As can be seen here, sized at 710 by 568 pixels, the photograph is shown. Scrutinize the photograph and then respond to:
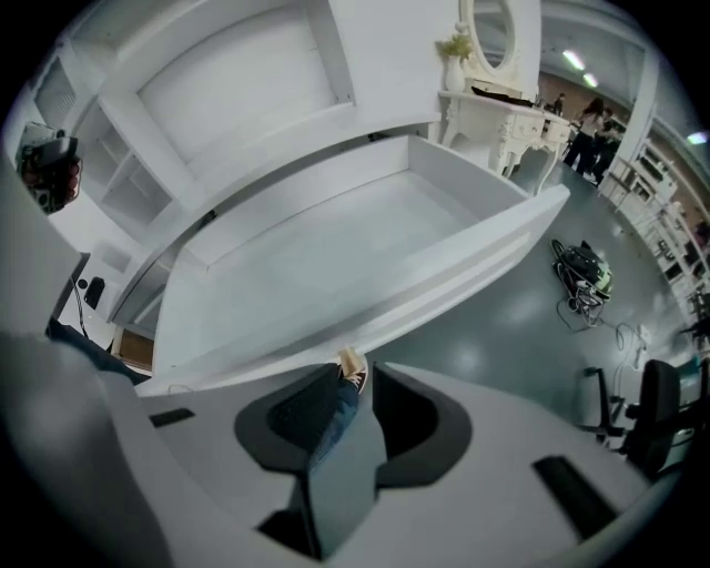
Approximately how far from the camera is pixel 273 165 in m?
0.21

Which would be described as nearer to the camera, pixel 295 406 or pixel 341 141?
pixel 295 406

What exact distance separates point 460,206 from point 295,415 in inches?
13.55

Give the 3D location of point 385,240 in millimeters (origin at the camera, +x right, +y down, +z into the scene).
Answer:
(49, -64, 247)

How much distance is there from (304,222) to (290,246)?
0.06 m

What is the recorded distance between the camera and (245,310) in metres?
0.24

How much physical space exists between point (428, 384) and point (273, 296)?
9.25 inches

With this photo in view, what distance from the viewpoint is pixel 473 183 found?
0.678 ft

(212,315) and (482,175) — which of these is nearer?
(482,175)

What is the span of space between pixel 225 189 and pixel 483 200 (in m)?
0.40

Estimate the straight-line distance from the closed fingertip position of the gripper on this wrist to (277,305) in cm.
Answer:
16.5

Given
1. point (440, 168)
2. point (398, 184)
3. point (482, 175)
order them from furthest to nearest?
point (398, 184) > point (440, 168) > point (482, 175)

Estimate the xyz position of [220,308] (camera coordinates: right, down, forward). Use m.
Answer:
(-0.243, 0.049, 0.256)

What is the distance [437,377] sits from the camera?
8.1cm

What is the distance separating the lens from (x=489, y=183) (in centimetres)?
17.9

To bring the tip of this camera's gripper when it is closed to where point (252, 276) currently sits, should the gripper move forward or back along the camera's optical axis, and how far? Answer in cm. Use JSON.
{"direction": "forward", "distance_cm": 16.8}

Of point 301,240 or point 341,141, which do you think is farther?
point 301,240

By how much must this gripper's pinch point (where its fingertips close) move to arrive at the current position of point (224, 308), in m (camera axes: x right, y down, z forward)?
(-0.222, -0.005, 0.147)

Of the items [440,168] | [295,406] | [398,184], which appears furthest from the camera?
[398,184]

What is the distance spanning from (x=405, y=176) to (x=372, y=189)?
85 millimetres

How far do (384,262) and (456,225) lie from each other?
0.13m

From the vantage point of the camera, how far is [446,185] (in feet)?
0.86

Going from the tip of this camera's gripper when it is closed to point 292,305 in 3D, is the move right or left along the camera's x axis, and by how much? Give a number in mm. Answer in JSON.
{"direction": "left", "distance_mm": 79}

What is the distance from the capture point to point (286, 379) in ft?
0.25

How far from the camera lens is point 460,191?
0.24m

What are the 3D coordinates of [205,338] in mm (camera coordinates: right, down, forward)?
(-260, 100, 230)

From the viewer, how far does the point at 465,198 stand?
0.24 meters
